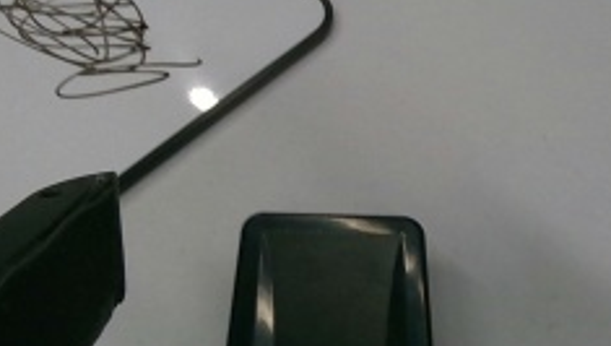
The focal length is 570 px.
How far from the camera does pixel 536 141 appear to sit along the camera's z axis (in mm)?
196

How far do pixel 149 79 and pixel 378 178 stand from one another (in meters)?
0.09

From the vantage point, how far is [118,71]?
210 mm

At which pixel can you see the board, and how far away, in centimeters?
[35, 6], 23.0 centimeters

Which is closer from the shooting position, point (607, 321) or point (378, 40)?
point (607, 321)

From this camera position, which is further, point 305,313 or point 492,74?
point 492,74

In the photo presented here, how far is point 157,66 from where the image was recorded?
211 mm

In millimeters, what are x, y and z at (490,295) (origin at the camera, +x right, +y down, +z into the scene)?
(55, 36, 167)

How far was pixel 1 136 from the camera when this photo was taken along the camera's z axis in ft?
0.64

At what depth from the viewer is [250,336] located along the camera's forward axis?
0.452 ft

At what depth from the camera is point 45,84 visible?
8.19 inches

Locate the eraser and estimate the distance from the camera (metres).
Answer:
[328, 339], 0.136 metres

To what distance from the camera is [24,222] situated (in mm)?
73

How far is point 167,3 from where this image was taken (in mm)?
229

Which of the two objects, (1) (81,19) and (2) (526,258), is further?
(1) (81,19)

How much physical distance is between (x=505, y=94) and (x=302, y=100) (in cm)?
7.5

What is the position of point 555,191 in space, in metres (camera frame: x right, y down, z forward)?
(0.083, 0.006, 0.186)

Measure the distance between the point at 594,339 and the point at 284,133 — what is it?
0.12m

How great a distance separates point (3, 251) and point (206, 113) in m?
0.14
